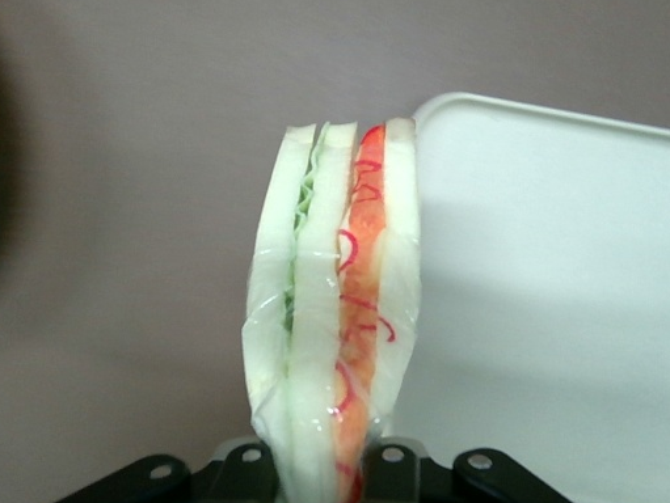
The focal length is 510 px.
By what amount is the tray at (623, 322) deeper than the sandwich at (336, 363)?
Something like 19.8 cm.
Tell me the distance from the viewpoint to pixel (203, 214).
Looks like 35.5 cm.
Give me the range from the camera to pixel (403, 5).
Roughly 31.9 cm.
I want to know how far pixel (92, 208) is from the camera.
It's roughly 36.4 cm from the lens.
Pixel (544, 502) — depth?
That's 9.7 cm.
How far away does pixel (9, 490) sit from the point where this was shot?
Around 40.7 cm.
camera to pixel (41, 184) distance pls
Roughly 36.5 cm.
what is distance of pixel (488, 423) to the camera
Close to 34.6 cm.
